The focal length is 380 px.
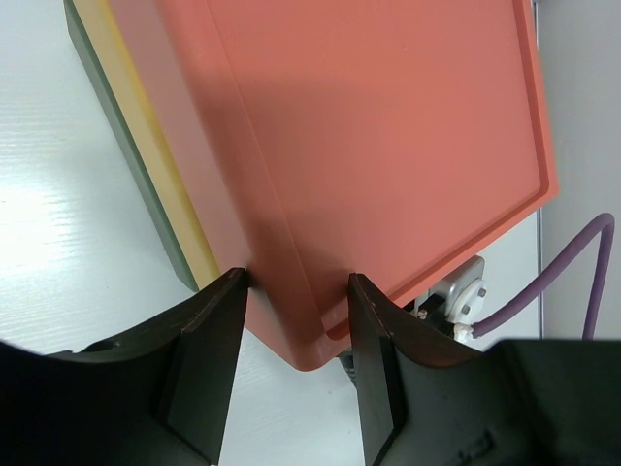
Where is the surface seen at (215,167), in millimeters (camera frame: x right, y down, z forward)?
(-30, -22, 121)

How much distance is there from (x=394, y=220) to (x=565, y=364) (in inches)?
4.99

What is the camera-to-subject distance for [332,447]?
16.93 inches

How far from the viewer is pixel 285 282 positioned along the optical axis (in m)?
0.130

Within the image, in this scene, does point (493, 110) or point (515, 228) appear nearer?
point (493, 110)

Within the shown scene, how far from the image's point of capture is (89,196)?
0.289 meters

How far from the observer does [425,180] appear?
165 mm

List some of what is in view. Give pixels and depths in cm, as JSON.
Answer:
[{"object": "box", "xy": [388, 116], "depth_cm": 15.0}]

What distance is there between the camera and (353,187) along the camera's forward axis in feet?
0.475

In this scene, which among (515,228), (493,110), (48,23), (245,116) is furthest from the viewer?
(515,228)

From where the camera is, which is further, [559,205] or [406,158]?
[559,205]

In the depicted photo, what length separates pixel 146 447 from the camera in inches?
2.72

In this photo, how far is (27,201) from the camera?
0.269m

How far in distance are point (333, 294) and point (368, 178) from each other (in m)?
0.047

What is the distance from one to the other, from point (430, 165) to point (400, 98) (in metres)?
0.032

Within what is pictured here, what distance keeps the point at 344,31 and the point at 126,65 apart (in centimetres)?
9.3

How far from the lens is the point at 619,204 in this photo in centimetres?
58.0

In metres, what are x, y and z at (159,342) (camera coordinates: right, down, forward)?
(-0.031, 0.022, 0.078)
